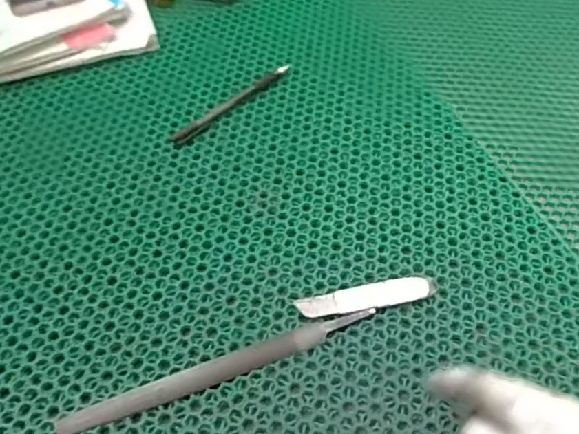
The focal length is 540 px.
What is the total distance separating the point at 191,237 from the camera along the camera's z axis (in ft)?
1.63

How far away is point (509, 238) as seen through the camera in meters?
0.46

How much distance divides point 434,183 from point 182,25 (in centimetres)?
35.2

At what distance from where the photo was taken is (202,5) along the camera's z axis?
0.70 metres

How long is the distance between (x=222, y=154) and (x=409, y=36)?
10.57 inches

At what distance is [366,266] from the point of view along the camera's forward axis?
461mm

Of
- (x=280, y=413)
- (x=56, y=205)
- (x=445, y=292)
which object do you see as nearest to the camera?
(x=280, y=413)

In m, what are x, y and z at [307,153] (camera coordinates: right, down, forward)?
(0.022, -0.060, 0.549)

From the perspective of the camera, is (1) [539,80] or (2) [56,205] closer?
(2) [56,205]

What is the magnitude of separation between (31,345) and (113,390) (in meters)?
0.08

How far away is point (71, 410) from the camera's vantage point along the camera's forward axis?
409 millimetres

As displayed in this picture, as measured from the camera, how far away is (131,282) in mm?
476

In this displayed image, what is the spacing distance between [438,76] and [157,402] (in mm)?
436

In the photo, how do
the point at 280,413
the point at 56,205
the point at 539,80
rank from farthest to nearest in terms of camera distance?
the point at 539,80 → the point at 56,205 → the point at 280,413

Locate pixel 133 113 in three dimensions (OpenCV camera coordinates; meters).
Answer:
(-0.152, -0.100, 0.603)

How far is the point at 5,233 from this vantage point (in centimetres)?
51.9

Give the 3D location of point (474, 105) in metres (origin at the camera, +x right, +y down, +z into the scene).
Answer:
(0.200, -0.117, 0.574)

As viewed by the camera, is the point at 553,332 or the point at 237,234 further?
the point at 237,234

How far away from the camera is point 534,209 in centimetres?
47.9

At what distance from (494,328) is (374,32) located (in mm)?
392

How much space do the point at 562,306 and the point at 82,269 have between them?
1.324 ft

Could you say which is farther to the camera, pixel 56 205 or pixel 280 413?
pixel 56 205

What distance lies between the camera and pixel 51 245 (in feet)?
1.66
